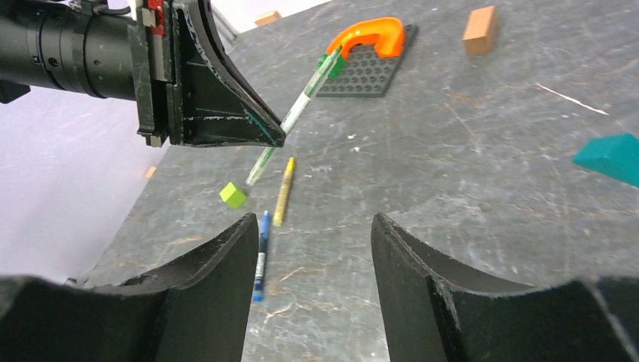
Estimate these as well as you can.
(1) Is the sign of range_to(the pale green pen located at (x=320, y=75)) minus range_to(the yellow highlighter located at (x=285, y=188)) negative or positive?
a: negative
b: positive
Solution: a
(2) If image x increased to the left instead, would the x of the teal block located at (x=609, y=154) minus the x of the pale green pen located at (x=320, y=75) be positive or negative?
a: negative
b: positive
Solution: a
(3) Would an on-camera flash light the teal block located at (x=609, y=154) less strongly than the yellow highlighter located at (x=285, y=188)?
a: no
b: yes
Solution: a
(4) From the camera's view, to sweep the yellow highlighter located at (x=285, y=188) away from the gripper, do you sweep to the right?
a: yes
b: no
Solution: b
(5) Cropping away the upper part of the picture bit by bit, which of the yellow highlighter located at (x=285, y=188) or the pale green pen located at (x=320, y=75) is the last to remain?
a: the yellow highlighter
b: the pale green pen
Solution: a
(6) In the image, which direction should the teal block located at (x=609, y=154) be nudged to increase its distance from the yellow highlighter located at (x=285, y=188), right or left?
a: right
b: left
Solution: a
